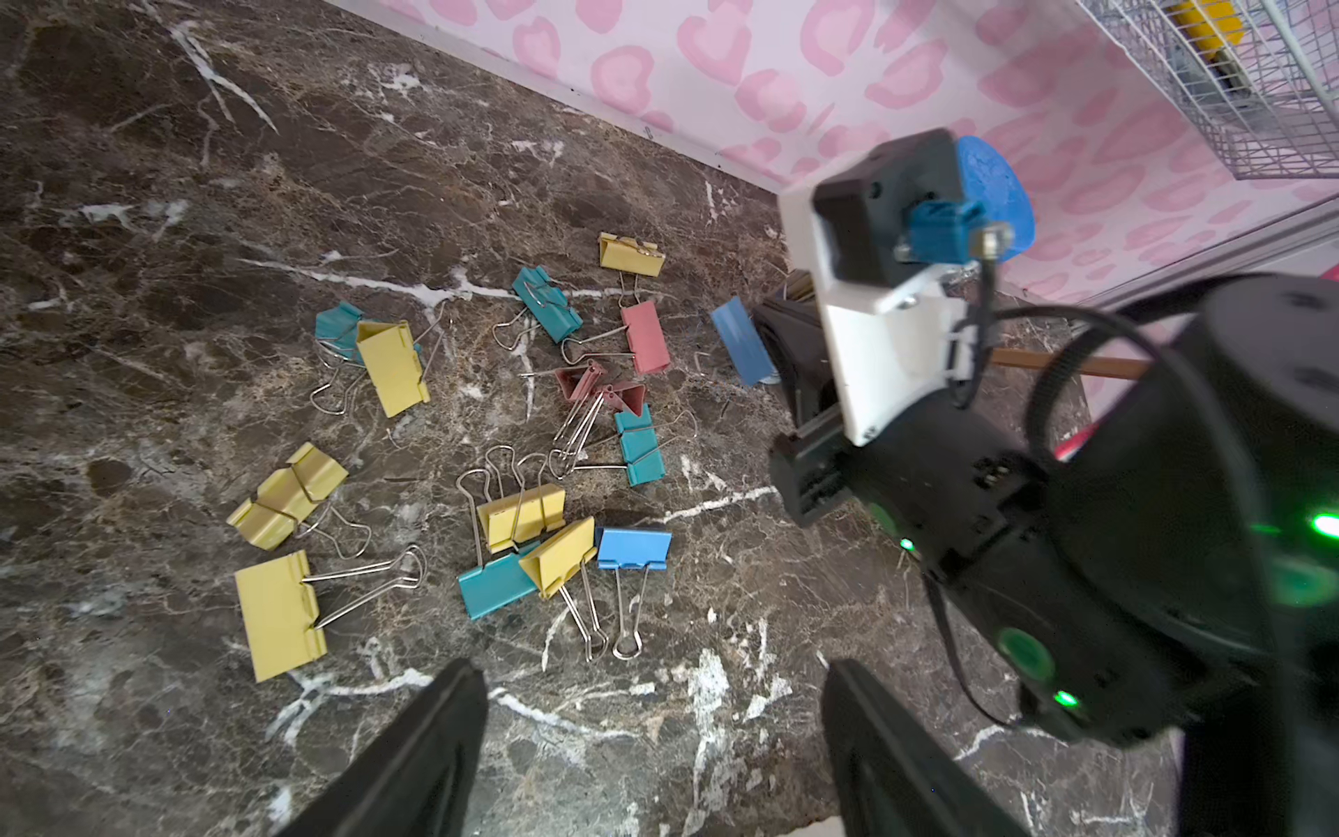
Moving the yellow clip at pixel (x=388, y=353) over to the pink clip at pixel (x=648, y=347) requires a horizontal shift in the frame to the right.
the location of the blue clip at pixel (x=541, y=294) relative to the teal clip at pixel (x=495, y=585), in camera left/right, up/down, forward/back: 1 centimetre to the right, 17 centimetres up and 6 centimetres forward
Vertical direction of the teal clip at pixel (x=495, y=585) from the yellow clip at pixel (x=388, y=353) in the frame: down
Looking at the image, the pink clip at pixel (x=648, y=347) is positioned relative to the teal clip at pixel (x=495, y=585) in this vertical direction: up.
